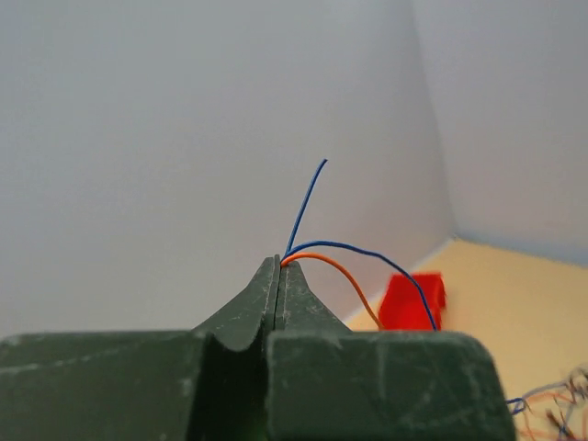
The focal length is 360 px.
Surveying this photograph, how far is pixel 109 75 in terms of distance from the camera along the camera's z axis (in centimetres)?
55.9

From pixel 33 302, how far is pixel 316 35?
2.317 feet

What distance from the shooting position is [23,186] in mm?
530

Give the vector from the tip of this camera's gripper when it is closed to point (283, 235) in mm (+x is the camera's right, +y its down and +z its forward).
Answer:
(-23, 6, 633)

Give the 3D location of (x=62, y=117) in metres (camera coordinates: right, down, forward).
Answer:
(-0.354, -0.165, 0.539)

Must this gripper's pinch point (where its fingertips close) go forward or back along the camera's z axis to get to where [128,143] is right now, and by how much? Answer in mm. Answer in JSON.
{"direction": "forward", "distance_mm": 443}

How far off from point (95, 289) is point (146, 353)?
67.6 cm

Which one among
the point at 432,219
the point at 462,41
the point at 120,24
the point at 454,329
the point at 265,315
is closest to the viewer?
the point at 265,315

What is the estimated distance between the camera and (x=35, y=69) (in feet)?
1.677

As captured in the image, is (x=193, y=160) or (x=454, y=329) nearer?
(x=193, y=160)

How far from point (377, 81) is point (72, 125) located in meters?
0.626

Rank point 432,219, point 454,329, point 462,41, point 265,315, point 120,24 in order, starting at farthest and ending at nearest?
point 432,219
point 462,41
point 454,329
point 120,24
point 265,315

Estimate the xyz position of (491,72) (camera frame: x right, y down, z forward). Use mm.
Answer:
(431, -340, 789)

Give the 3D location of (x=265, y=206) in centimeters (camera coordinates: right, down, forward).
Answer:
(-6.4, -4.0, 74.8)

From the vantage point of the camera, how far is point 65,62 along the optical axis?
0.527 m

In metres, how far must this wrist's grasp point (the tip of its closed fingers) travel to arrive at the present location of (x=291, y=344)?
0.116

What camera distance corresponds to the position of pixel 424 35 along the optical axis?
0.873 m

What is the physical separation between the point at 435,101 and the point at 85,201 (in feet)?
2.762

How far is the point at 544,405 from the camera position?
0.555 metres

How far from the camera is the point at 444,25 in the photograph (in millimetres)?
823

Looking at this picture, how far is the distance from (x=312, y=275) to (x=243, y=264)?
0.598ft

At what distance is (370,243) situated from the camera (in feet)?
3.006

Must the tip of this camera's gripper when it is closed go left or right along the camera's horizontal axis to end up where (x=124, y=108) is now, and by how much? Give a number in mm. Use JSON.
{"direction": "left", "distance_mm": 273}

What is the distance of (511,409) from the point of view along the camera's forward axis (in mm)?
566

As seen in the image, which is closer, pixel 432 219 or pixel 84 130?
pixel 84 130

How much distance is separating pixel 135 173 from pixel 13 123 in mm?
174

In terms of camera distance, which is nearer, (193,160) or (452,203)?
(193,160)
